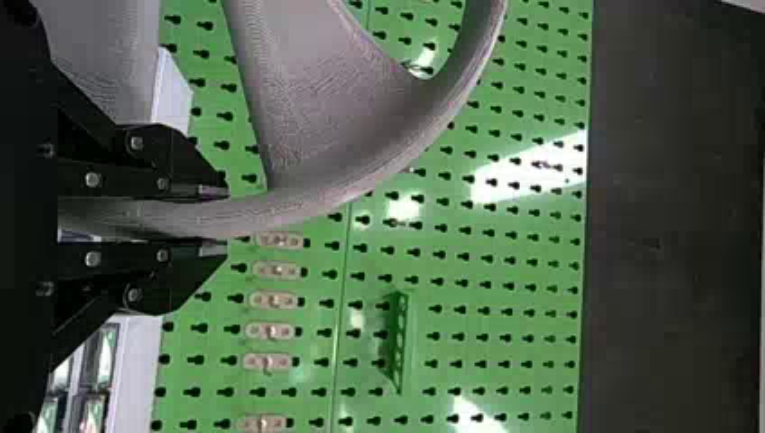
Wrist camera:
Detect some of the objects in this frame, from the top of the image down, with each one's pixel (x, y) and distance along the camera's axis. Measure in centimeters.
- beige metal hook plate: [275, 240]; 65.0 cm
- beige metal hook plate: [264, 269]; 64.2 cm
- green pegboard: [446, 296]; 71.9 cm
- beige metal hook plate: [267, 300]; 64.0 cm
- beige metal hook plate: [255, 331]; 63.3 cm
- beige metal hook plate: [267, 363]; 63.1 cm

